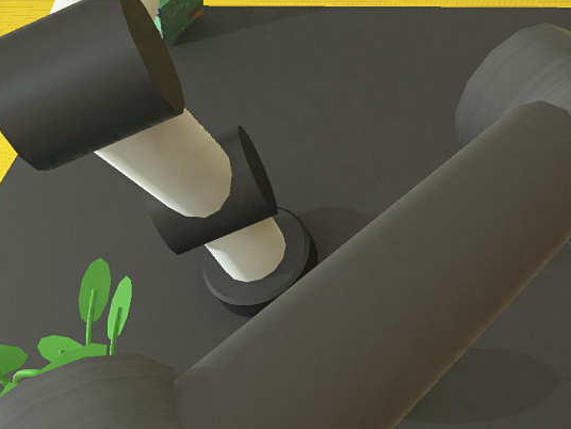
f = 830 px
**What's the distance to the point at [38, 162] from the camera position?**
Approximately 20.9 inches

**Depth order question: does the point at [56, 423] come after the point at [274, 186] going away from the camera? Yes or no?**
No

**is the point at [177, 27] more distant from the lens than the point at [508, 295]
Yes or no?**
Yes

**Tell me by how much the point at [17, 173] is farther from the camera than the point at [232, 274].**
Approximately 10.7 inches

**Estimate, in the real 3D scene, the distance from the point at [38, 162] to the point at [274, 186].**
Approximately 17.3 inches

